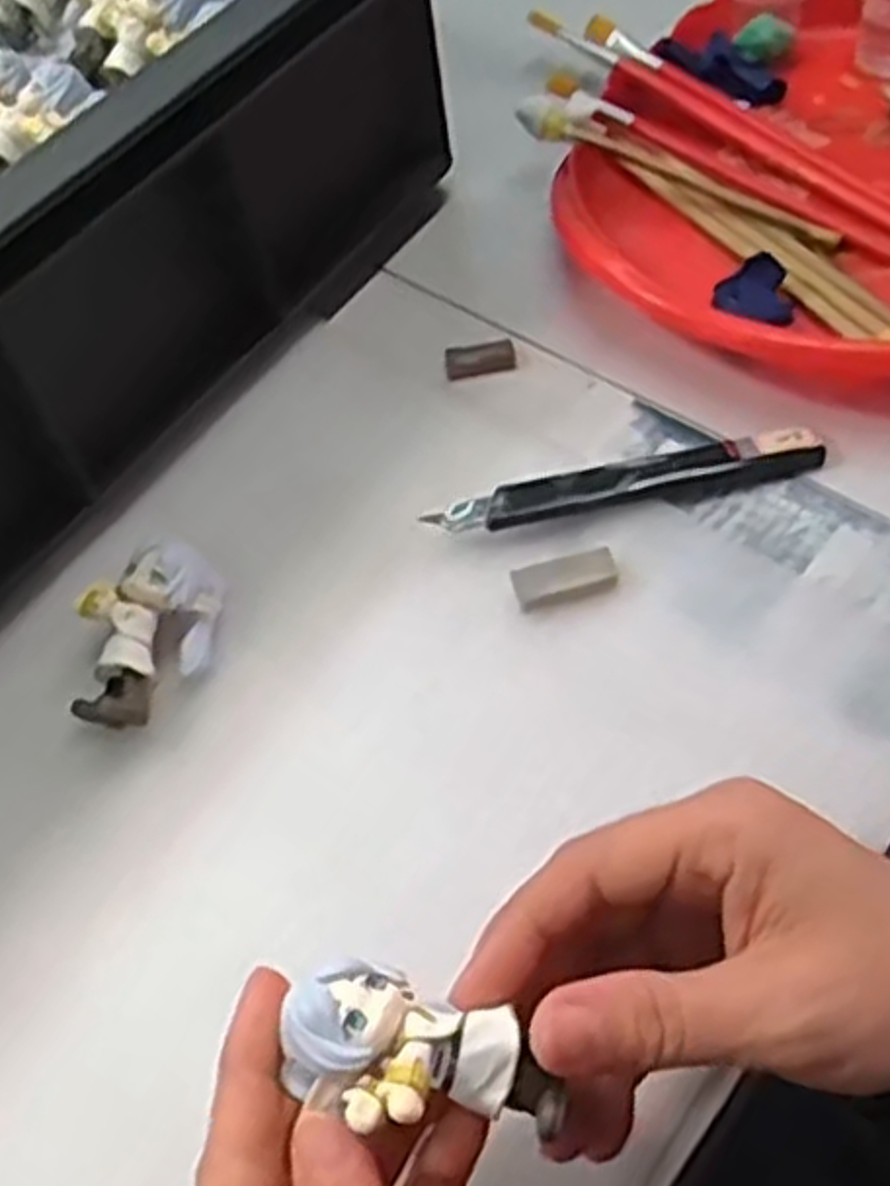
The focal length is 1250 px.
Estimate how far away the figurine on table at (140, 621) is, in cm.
39.5
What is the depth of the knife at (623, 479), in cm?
42.6
